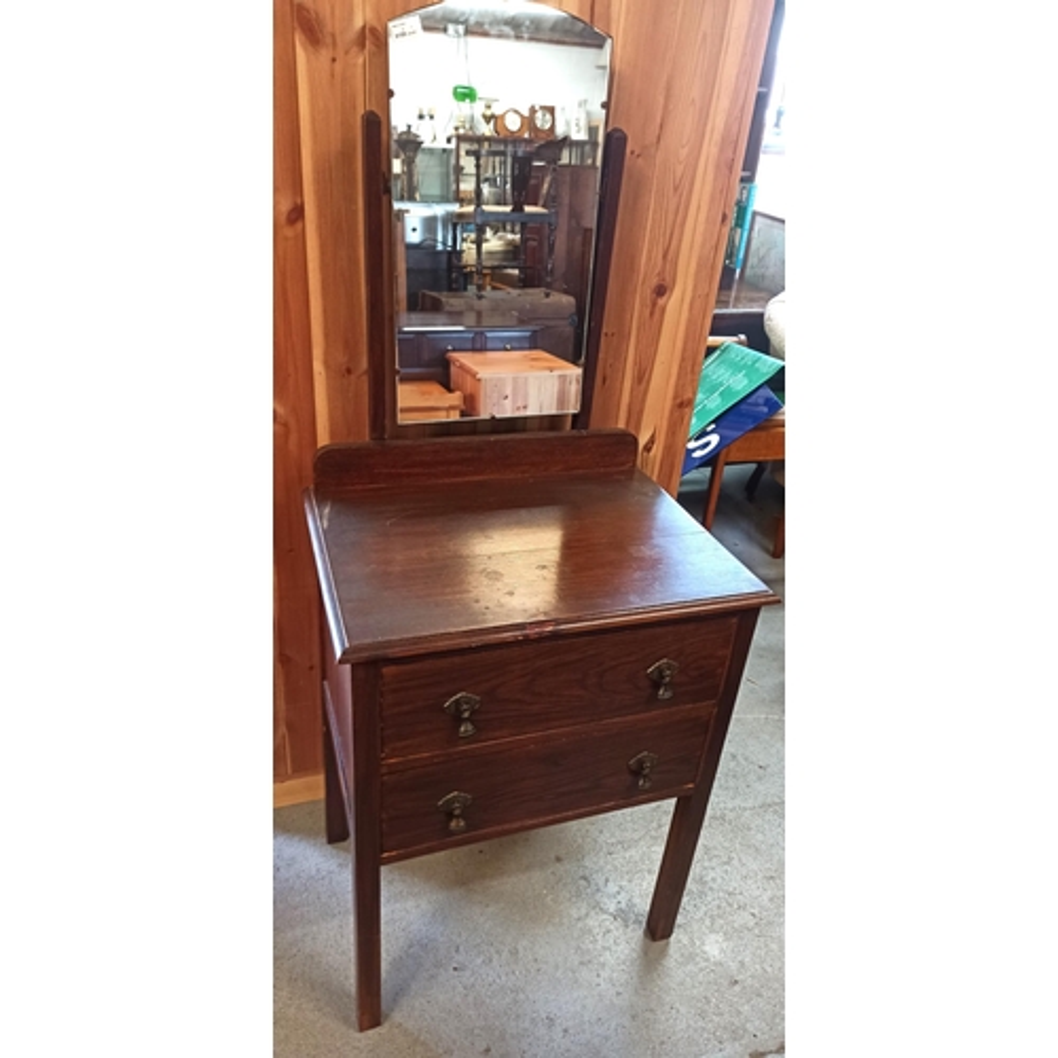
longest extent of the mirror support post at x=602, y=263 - 0.5 metres
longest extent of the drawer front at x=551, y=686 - 0.5 metres
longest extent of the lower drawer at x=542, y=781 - 0.5 metres
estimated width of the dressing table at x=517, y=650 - 0.7 metres
